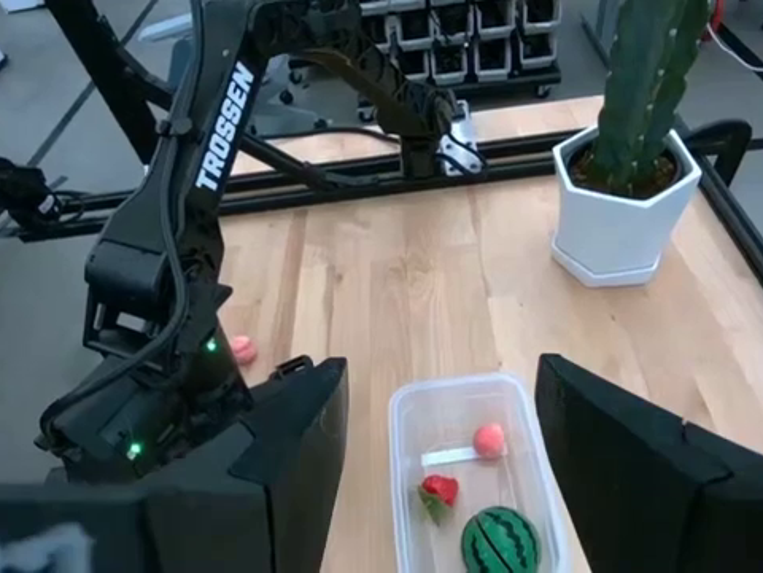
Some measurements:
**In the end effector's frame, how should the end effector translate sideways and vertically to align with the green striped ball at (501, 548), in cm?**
7 centimetres to the right, 26 centimetres down

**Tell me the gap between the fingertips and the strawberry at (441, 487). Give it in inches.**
15 inches

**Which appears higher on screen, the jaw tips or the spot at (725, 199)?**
the spot at (725, 199)

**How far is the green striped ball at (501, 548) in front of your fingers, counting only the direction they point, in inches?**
8 inches

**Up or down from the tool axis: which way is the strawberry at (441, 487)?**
down

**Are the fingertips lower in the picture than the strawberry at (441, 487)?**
no

